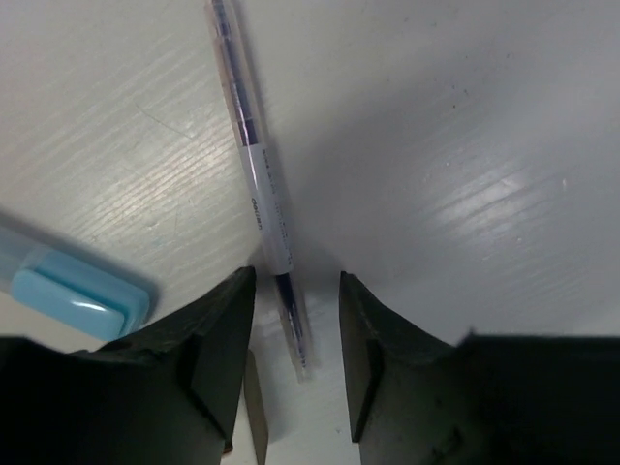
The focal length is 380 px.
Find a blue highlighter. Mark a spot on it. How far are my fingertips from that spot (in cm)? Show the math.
Where the fingertips would meet: at (294, 278), depth ≈ 14.9 cm
Blue highlighter: at (44, 278), depth ≈ 13.3 cm
Ahead = object depth - fingertip depth = 13.3 - 14.9 = -1.6 cm
Right of the fingertips ≈ -8.8 cm
Down from the fingertips ≈ -0.2 cm
Straight-line distance = √(ahead² + right² + down²) = √((-1.6)² + (-8.8)² + (-0.2)²) = 8.9 cm
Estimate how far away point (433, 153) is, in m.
0.134
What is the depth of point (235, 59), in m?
0.123
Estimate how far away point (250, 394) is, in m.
0.151
